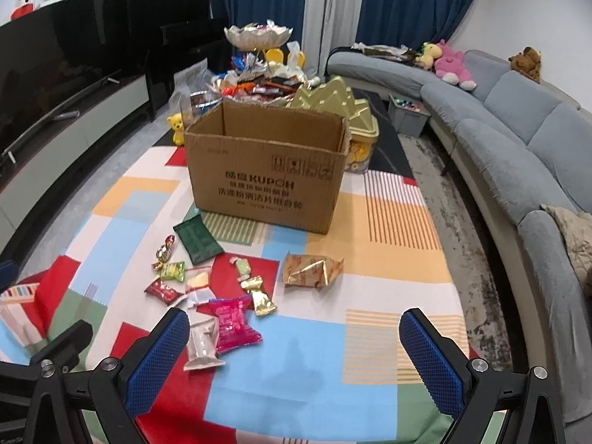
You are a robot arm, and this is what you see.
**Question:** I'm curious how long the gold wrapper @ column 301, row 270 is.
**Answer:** 7.7 cm

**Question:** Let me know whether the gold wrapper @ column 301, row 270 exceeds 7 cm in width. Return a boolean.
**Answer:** false

